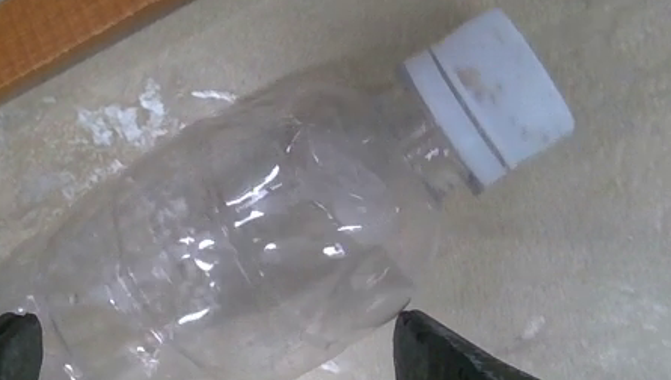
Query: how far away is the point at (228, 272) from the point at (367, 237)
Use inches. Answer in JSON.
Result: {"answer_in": 1.5}
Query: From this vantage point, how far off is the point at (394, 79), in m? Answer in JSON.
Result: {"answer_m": 0.172}
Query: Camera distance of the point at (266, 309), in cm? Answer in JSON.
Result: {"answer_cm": 16.9}
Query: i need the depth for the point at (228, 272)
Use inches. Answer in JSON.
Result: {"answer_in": 6.6}
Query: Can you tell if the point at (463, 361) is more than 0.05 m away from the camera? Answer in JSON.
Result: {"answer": true}
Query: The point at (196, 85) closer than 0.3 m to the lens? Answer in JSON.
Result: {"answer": true}
